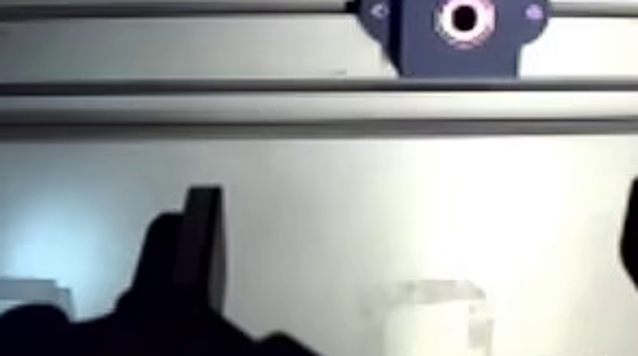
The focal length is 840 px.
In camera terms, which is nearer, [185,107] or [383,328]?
[185,107]

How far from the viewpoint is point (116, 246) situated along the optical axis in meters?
0.543

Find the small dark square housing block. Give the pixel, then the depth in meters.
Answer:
(426, 53), 0.484 meters

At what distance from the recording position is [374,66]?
511mm

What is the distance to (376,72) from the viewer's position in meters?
0.513

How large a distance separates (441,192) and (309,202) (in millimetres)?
87

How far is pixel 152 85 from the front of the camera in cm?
51.1

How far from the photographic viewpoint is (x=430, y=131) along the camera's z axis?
20.74 inches

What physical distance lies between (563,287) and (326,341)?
0.175 m

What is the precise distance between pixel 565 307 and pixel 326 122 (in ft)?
0.752

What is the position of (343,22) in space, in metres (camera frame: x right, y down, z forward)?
(0.015, -0.093, 0.498)

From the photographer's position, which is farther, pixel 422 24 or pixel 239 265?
pixel 239 265

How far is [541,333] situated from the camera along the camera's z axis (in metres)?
0.599

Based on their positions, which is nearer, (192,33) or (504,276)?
(192,33)

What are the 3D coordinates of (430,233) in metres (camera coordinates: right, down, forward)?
(0.075, 0.037, 0.556)

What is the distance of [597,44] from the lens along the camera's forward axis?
1.688 ft

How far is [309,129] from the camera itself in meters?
0.524

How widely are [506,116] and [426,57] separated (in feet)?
0.268
